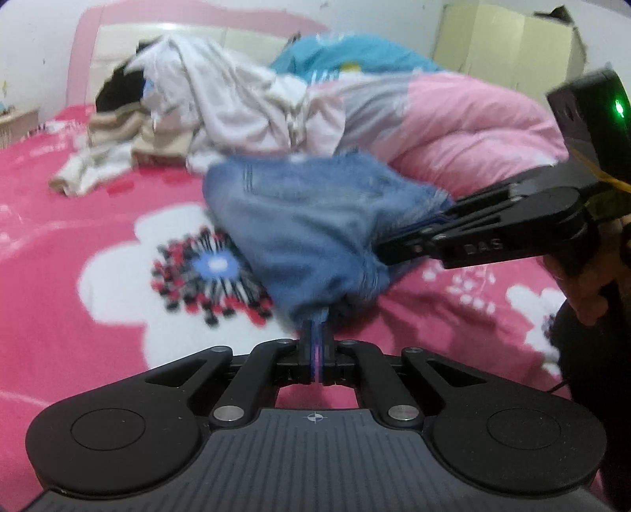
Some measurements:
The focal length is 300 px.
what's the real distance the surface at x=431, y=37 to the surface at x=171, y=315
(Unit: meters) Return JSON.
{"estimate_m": 2.329}
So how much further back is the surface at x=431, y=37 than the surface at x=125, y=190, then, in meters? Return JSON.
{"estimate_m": 1.231}
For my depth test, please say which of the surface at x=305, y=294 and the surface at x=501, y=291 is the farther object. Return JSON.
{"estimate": "surface at x=501, y=291"}
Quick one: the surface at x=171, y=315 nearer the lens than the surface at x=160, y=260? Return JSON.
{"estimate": true}
